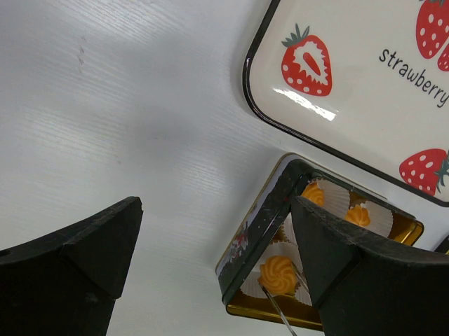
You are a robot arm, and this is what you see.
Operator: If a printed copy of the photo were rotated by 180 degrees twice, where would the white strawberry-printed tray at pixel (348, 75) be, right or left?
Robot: Right.
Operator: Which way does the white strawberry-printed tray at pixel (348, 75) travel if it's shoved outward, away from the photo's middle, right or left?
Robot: Right.
